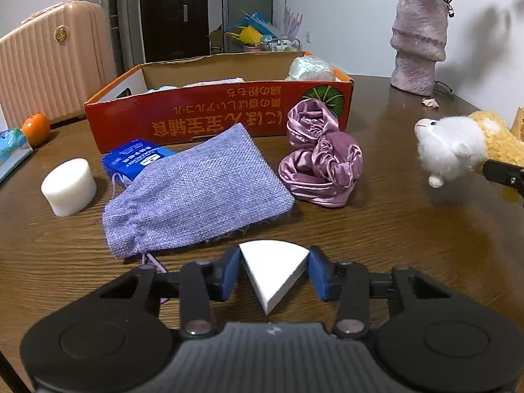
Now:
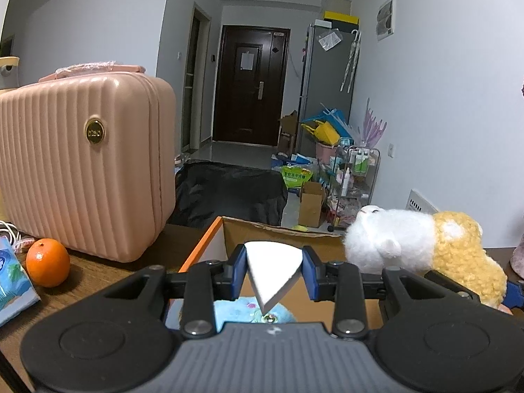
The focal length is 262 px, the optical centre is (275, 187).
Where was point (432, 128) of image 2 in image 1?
[338, 10]
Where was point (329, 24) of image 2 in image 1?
out of view
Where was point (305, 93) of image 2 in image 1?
[225, 5]
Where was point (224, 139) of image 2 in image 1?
hidden
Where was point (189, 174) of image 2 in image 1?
hidden
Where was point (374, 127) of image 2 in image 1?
[292, 21]
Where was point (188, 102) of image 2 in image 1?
[117, 41]
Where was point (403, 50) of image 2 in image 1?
out of view
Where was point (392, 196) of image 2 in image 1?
hidden
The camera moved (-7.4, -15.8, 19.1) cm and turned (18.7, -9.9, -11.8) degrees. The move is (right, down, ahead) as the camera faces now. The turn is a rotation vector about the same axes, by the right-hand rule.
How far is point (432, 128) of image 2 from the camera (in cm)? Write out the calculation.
In image 1: (338, 10)
Lens distortion: too large to triangulate
Depth ≈ 111.0 cm
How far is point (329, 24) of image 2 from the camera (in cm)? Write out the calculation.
In image 1: out of view, so can't triangulate
Depth ≈ 236.1 cm
